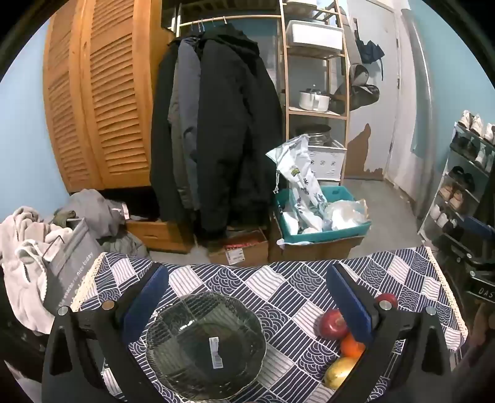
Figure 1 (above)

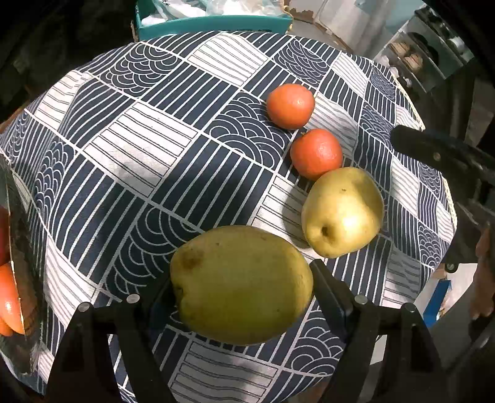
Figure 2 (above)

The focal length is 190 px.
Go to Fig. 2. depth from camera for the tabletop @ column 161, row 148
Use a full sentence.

Along the camera's viewing axis, the tabletop @ column 161, row 148 is 13.6 centimeters out.

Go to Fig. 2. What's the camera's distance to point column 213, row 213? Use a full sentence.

Looking through the camera, point column 213, row 213 is about 13.7 centimeters away.

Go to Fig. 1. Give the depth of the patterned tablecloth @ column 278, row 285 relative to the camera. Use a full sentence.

The estimated depth of the patterned tablecloth @ column 278, row 285 from the camera is 42.0 centimeters.

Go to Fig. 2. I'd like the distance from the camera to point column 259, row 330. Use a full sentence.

Looking through the camera, point column 259, row 330 is about 7.0 centimeters away.

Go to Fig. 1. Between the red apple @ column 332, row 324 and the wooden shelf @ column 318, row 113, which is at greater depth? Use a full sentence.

Measured from the camera, the farther of the red apple @ column 332, row 324 and the wooden shelf @ column 318, row 113 is the wooden shelf.

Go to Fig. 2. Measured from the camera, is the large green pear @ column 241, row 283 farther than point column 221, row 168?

No

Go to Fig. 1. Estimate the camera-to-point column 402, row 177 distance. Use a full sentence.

Point column 402, row 177 lies at roughly 140.0 centimeters from the camera.

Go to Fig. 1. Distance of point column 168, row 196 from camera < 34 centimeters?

No

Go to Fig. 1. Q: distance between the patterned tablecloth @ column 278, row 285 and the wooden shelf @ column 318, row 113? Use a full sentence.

From the patterned tablecloth @ column 278, row 285 to the wooden shelf @ column 318, row 113 it is 70.5 centimeters.

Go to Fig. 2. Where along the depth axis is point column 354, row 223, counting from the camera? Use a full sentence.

Point column 354, row 223 has a depth from the camera of 10.1 centimeters.

